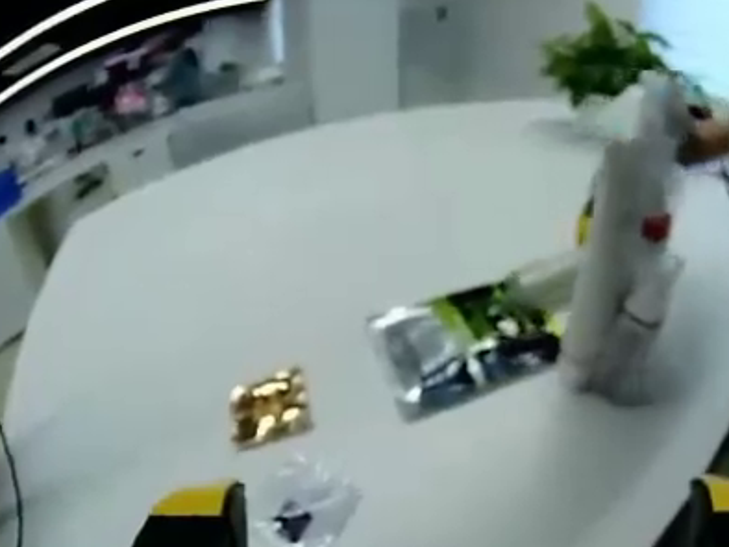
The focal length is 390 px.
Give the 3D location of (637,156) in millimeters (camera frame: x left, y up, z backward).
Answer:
(-140, 68, -166)

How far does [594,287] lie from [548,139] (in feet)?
2.558

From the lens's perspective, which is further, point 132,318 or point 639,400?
point 132,318

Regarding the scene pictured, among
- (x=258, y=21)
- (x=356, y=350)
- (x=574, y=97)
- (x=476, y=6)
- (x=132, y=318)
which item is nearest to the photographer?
(x=356, y=350)

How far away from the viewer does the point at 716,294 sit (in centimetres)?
31.0

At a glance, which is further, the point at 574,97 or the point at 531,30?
the point at 531,30

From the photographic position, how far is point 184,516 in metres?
0.079

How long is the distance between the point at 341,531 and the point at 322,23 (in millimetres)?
2782

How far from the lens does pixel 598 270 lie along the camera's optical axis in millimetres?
195

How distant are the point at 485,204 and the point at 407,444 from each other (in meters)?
0.389

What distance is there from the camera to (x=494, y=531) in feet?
0.592

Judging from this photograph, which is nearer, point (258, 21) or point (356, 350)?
point (356, 350)

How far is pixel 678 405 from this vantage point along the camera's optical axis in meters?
0.215

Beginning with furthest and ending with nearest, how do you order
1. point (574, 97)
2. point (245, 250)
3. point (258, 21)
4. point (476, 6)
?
point (258, 21) > point (476, 6) > point (574, 97) > point (245, 250)

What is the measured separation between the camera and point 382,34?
2.498 m

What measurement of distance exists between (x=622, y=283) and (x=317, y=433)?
0.742 ft

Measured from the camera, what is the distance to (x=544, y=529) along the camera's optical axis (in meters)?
0.173

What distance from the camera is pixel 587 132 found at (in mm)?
890

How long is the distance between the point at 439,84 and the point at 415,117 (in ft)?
7.481

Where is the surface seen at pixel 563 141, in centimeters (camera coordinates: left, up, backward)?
(-45.7, 33.3, -82.2)

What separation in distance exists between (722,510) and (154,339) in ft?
1.487

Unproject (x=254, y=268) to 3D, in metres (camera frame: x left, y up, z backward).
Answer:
(0.133, 0.008, -0.460)

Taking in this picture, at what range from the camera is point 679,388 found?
22.7 centimetres
